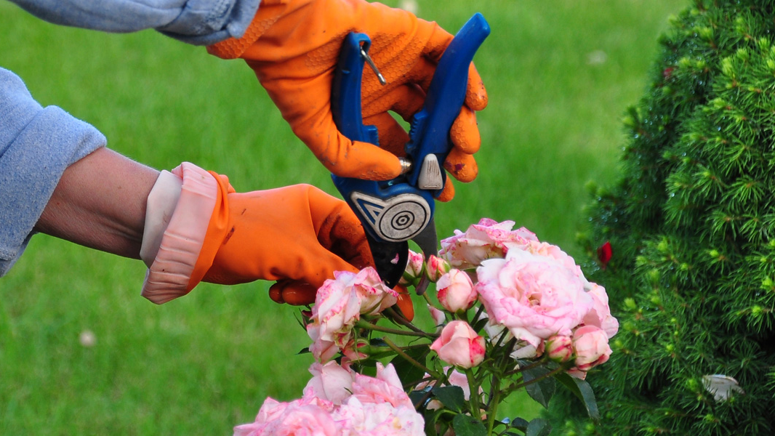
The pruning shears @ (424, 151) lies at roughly one hundred twelve centimetres from the camera.
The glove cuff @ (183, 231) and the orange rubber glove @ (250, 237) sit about six centimetres from each other.
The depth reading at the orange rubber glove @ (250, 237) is one hundred eight centimetres.
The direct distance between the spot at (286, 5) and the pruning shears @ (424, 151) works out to seventeen centimetres.
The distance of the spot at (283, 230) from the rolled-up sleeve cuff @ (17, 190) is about twenty centimetres.
